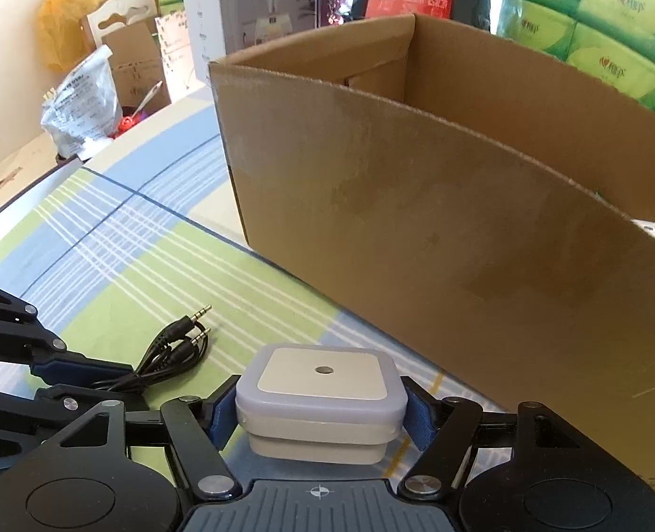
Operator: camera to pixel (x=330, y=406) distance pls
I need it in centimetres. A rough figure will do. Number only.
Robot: 10
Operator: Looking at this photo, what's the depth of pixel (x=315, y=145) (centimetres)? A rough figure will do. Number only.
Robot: 13
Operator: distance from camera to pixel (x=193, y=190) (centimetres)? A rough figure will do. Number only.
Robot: 28
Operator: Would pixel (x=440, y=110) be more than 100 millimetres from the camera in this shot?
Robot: yes
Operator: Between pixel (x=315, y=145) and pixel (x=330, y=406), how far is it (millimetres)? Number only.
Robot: 93
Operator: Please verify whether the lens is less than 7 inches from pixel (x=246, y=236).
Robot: no
